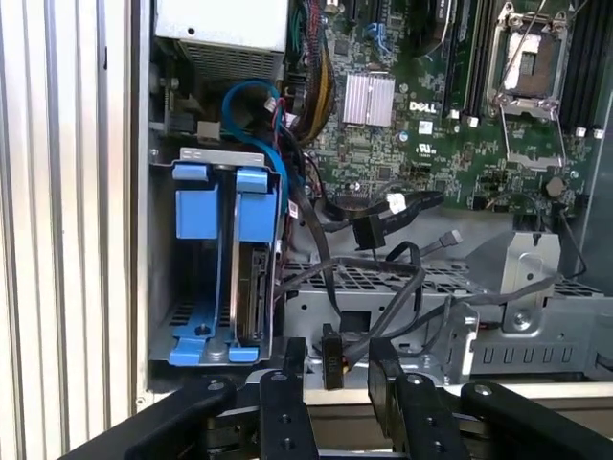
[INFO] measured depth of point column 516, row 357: 31.5 centimeters.
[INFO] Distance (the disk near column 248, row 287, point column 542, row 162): 29.5 centimeters.
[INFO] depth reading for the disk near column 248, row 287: 21.8 centimeters.
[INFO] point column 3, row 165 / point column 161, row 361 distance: 24.8 centimeters.
